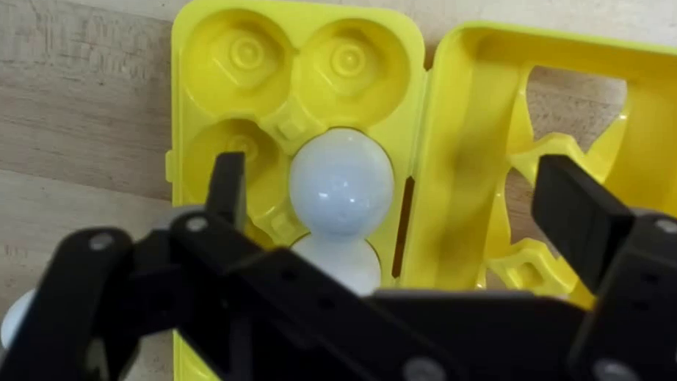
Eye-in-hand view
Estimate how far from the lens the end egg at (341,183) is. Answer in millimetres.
It's 212 mm away.
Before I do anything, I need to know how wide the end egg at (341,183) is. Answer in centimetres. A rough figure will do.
Just about 4 cm.
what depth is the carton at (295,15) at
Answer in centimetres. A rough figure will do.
I'd estimate 21 cm.
